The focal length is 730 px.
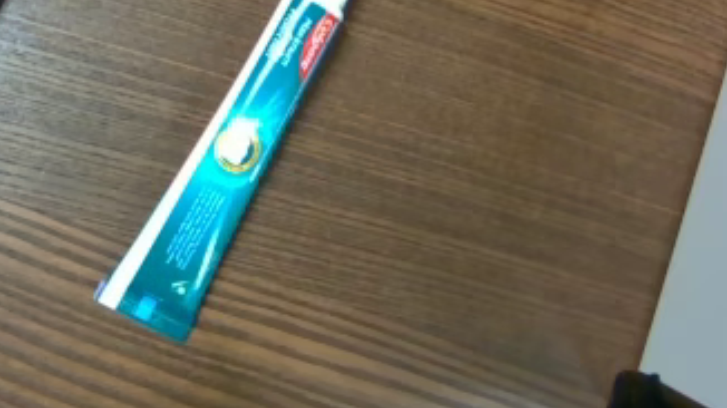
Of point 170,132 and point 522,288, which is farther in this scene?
point 522,288

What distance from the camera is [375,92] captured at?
26.2 cm

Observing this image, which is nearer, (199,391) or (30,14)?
(30,14)

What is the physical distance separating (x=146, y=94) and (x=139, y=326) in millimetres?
80

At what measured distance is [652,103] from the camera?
29.1 cm

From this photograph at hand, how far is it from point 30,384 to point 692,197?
0.826ft

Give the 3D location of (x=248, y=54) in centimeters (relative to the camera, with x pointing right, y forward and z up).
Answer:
(-4.1, 24.9, 5.3)

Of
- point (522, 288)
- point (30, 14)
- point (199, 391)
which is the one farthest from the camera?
point (522, 288)

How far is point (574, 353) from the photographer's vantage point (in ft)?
0.95

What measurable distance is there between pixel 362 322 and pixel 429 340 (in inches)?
1.02

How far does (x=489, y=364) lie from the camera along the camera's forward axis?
280 millimetres

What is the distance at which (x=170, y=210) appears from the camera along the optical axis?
23.5cm

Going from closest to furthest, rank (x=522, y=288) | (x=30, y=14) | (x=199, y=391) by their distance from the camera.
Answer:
(x=30, y=14)
(x=199, y=391)
(x=522, y=288)

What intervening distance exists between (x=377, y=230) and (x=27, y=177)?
12.4 cm

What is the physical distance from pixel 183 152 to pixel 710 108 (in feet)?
0.67

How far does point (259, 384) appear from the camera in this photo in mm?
258

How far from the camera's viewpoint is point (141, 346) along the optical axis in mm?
247

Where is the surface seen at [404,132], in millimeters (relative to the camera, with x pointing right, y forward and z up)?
(14, 266, 26)

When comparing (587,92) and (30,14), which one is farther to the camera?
(587,92)

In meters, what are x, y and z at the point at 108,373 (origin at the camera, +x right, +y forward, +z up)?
(-0.088, 0.244, -0.059)

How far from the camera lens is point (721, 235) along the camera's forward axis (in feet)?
0.90

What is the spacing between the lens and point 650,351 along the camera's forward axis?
29.0 cm

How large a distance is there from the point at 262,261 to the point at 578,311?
0.398 ft
